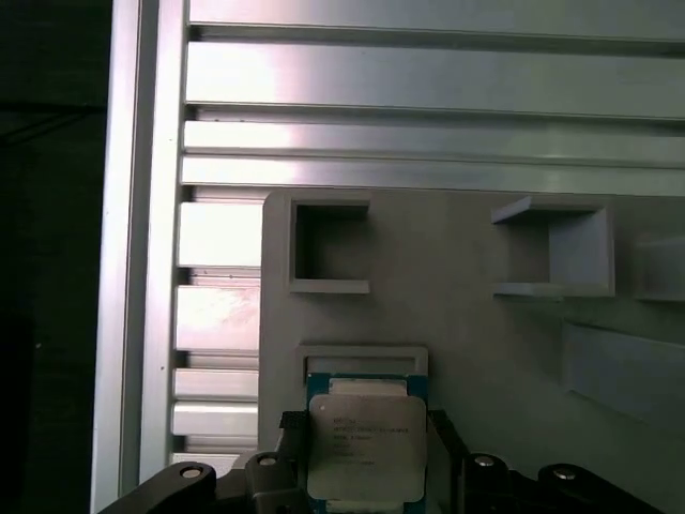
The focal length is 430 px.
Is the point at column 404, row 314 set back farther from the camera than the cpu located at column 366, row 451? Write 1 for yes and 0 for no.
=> 1
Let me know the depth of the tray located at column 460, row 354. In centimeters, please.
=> around 19.7 cm
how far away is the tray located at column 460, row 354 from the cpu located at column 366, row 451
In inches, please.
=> around 2.8 in
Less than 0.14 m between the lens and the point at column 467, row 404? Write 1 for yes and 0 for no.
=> 0
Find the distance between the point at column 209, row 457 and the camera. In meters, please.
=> around 0.200 m
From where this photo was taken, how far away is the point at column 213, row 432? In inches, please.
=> around 7.9 in
